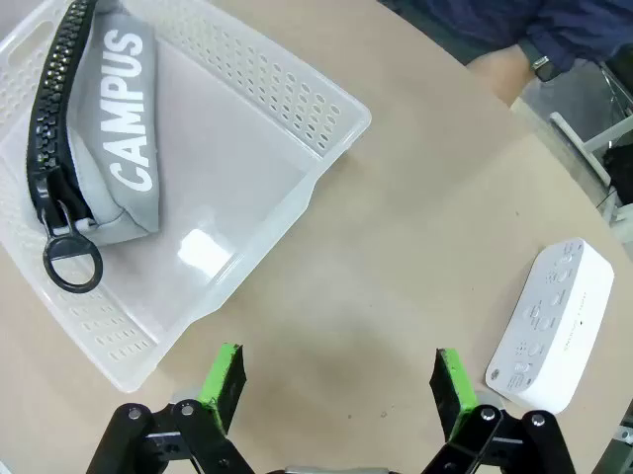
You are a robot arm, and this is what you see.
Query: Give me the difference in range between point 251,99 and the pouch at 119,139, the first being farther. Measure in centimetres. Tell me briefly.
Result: Along the optical axis, point 251,99 is offset behind the pouch at 119,139 by 4.3cm.
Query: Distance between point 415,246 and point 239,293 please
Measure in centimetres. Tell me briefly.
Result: Between point 415,246 and point 239,293, the distance is 12.9cm.
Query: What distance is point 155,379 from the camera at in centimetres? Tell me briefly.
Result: Point 155,379 appears at a camera distance of 24.0cm.
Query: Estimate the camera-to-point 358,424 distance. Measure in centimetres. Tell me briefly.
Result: The distance from the camera to point 358,424 is 23.2cm.
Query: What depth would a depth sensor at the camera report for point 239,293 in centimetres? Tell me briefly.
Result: In this image, the depth of point 239,293 is roughly 24.8cm.
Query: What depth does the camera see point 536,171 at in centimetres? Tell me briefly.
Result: From the lens, point 536,171 is about 25.9cm away.
